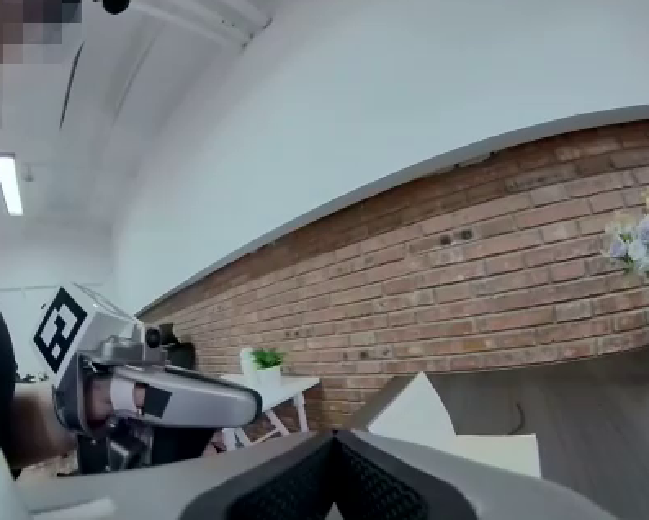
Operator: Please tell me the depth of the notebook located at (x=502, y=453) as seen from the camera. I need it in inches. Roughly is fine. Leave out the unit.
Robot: 10
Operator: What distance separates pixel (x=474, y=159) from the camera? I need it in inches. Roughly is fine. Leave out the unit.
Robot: 28
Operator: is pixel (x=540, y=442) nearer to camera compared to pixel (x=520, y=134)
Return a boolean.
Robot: True
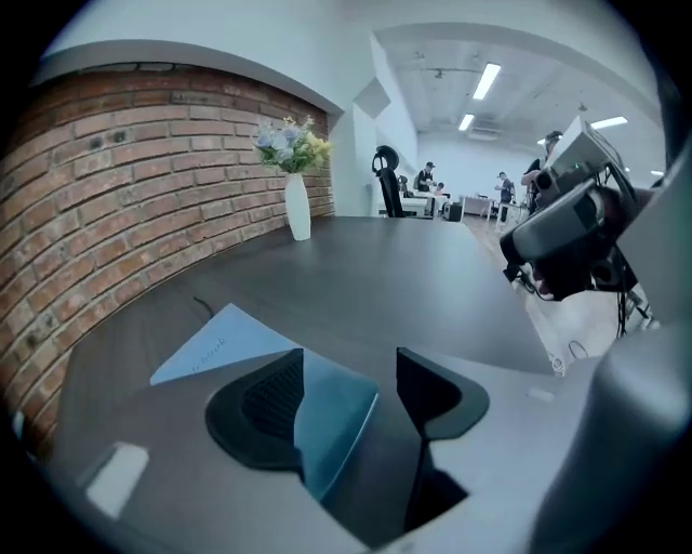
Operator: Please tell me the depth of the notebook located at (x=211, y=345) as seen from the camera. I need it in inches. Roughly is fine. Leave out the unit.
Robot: 5
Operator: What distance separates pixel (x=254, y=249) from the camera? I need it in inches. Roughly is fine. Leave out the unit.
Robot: 18
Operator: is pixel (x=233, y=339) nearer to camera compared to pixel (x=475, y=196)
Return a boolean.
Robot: True
